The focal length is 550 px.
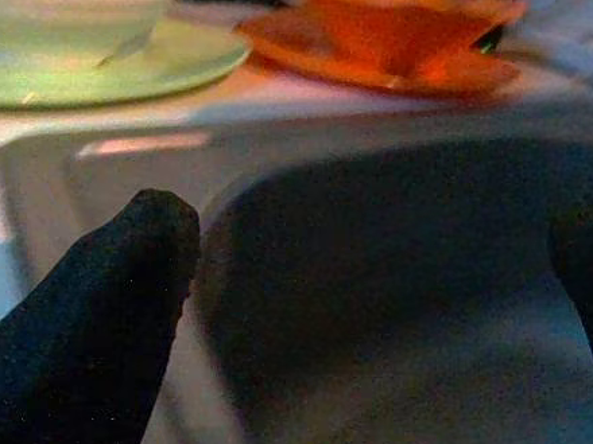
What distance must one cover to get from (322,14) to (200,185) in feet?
0.71

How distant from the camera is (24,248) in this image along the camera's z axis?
0.565 ft

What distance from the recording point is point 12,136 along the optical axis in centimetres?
23.4

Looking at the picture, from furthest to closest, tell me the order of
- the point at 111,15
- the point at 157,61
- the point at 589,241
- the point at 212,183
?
the point at 157,61
the point at 111,15
the point at 212,183
the point at 589,241

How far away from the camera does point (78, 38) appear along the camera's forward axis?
0.891 ft

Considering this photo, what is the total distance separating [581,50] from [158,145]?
1.348 feet

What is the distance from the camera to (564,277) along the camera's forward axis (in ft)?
0.30

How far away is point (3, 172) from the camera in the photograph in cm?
20.7

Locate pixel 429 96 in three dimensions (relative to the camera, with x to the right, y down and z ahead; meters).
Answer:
(0.091, -0.087, 0.361)

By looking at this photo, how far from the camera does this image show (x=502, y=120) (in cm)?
35.0

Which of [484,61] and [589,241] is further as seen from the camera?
[484,61]

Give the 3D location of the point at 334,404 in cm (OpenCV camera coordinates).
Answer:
(2.5, 11.3, 34.7)

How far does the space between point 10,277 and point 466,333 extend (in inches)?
12.39

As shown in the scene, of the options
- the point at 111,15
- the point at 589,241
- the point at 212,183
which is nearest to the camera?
the point at 589,241

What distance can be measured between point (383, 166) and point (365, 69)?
0.426ft

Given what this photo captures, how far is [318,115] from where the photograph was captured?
0.31m

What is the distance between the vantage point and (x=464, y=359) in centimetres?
38.8

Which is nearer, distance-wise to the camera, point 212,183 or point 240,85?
point 212,183

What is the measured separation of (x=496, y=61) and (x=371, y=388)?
261 millimetres

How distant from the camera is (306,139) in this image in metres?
0.28

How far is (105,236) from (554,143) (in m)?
0.34

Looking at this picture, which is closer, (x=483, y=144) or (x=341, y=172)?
(x=341, y=172)

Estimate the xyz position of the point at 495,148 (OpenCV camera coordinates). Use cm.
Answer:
(12.7, -4.7, 33.3)
